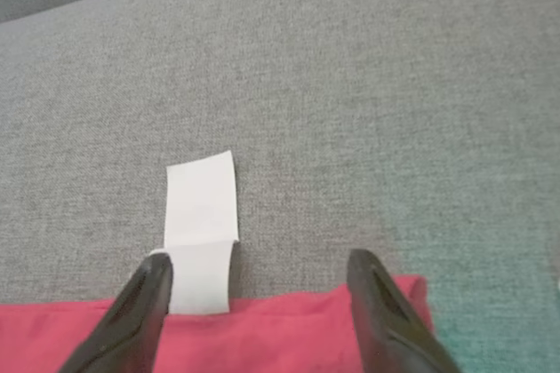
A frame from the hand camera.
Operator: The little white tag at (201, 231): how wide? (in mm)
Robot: Close to 25 mm.
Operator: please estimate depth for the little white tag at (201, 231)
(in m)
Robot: It's 0.142 m away.
